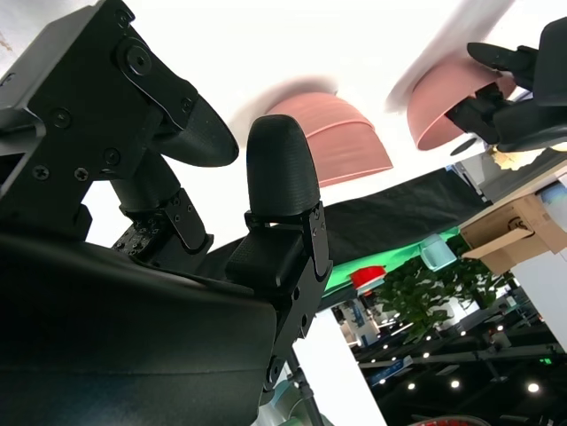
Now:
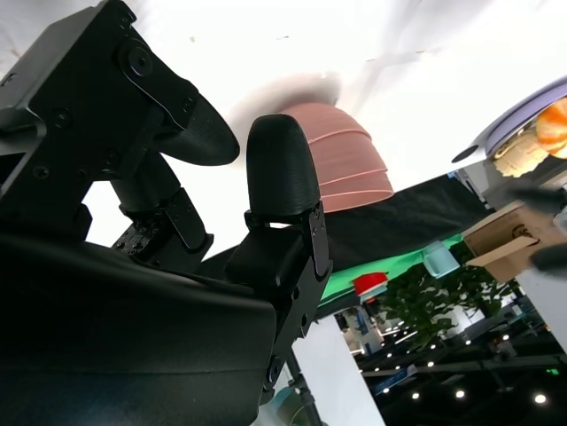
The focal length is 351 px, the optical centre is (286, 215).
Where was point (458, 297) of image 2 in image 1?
[453, 289]
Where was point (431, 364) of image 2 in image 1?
[426, 355]
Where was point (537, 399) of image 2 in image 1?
[530, 388]
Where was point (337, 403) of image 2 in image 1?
[335, 395]
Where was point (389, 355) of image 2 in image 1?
[385, 346]
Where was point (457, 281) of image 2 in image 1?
[453, 273]
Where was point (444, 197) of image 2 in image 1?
[441, 190]
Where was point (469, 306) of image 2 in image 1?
[465, 298]
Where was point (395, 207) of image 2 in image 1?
[393, 200]
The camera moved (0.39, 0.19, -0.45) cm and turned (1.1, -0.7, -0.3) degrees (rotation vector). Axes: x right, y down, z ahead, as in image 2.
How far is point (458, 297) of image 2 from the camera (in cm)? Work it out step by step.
In image 1: (453, 289)
Lens distortion: small
Corrected for the turn = (453, 289) rotated by (-1.1, 0.7, 0.3) degrees = (459, 297)
Disparity in x = 459 − 458 = 1 px, too small to triangulate
Estimated depth ≈ 372.3 cm
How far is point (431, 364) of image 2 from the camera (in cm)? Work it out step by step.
In image 1: (426, 355)
Lens distortion: small
Corrected for the turn = (426, 355) rotated by (-1.1, 0.7, 0.3) degrees = (431, 364)
Disparity in x = 431 − 431 = 0 px, too small to triangulate
Estimated depth ≈ 464.4 cm
